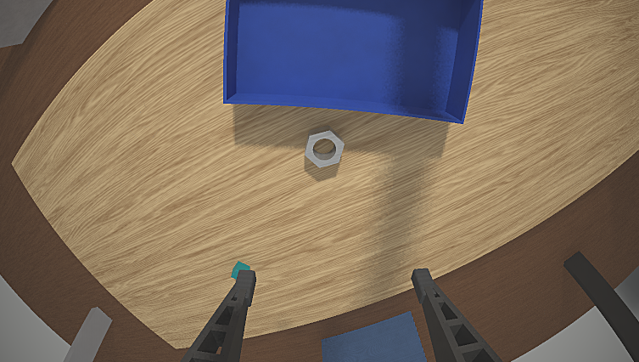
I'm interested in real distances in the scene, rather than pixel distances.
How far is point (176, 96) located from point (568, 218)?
255.5cm

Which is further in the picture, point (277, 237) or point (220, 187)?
point (277, 237)

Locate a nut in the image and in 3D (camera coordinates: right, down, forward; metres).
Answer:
(323,156), at (0.005, -0.027, 0.314)

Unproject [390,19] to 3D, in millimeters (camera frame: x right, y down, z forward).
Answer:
(74, -167, 254)

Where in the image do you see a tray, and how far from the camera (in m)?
(353, 42), 0.264 m

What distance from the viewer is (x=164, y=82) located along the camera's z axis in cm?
27.3

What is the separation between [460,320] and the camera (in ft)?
0.303

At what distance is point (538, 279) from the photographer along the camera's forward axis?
6.311 feet

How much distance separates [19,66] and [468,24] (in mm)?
2150

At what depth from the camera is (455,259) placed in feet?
1.378

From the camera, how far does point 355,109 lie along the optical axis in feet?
0.846

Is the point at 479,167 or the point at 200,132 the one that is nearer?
the point at 200,132

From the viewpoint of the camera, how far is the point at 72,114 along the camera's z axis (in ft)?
0.902

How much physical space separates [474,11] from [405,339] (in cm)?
201.1

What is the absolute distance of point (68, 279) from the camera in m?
1.691

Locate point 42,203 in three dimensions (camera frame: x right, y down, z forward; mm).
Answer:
(-506, 44, 336)

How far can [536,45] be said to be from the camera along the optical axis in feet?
0.863

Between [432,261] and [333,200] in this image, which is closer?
[333,200]

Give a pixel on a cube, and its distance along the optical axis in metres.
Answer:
(238, 267), 0.383 metres

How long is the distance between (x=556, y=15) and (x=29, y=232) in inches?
123.03
